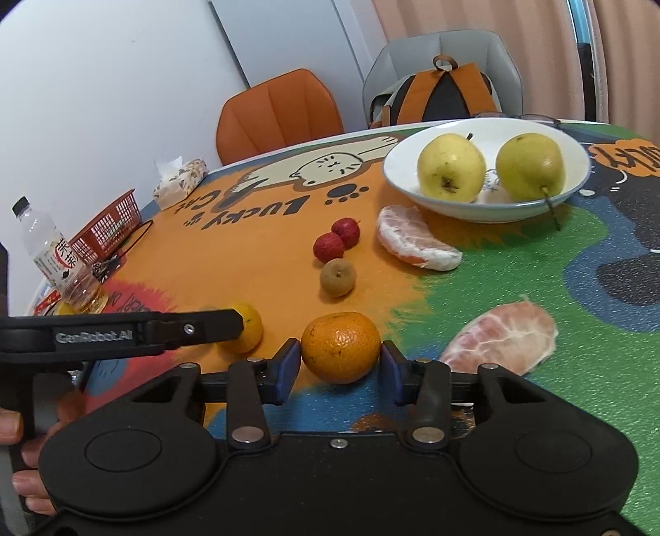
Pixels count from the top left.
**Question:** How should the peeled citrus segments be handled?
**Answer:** Gently, with a light grip to avoid crushing

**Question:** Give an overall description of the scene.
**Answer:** A black gripper holds an orange citrus fruit over a table with a colorful cartoon-patterned surface. Other fruit is spread around, including peeled citrus segments, two small red fruits, a small brown fruit and a white bowl with two yellow-green pears. Chairs, a backpack, a red basket and a plastic bottle are also visible around the table.

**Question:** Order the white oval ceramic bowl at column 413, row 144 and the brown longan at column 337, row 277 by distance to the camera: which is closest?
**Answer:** the brown longan

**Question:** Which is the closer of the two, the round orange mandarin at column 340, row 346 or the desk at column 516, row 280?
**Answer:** the round orange mandarin

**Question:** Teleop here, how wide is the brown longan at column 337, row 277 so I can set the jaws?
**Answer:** 27 millimeters

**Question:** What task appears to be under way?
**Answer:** A hand-held gripper is being used to pick up fruit from a table.

